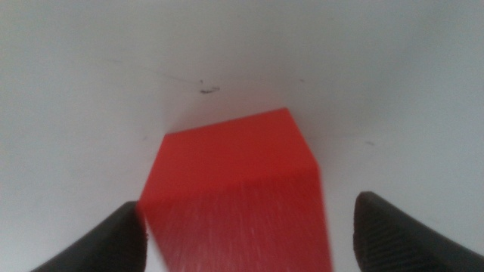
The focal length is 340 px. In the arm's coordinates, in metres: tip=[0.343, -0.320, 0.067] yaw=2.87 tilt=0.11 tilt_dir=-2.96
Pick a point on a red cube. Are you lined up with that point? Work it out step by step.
Red cube: pixel (242, 190)
Spot straight below the gripper: (256, 219)
Gap right in the image: about -0.006 m
Gap up in the image: about 0.020 m
Image right, in the arm's axes = (cos(yaw), sin(yaw)) = (cos(2.87), sin(2.87)) = (-0.963, 0.268)
Image up, in the arm's axes = (-sin(yaw), cos(yaw)) = (-0.268, -0.963)
Move = gap right * image right + gap up * image up = -0.006 * (-0.963, 0.268) + 0.020 * (-0.268, -0.963) = (0.000, -0.021) m
New position = tip + move = (0.343, -0.320) + (0.000, -0.021) = (0.343, -0.341) m
Length of the move = sqrt(0.000^2 + (-0.021)^2) = 0.021 m
Lined up (within 0.02 m)? 0.021 >= 0.02, so no
